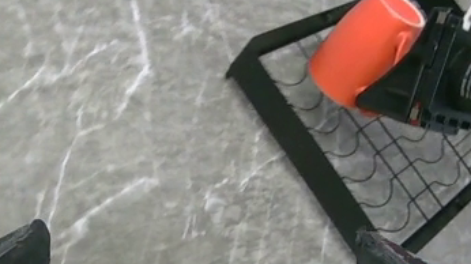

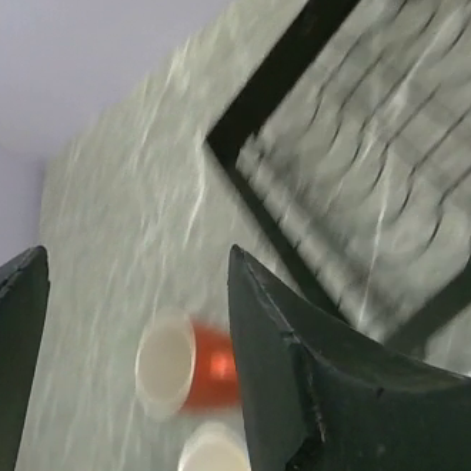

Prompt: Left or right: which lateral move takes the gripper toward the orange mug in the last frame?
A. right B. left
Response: A. right

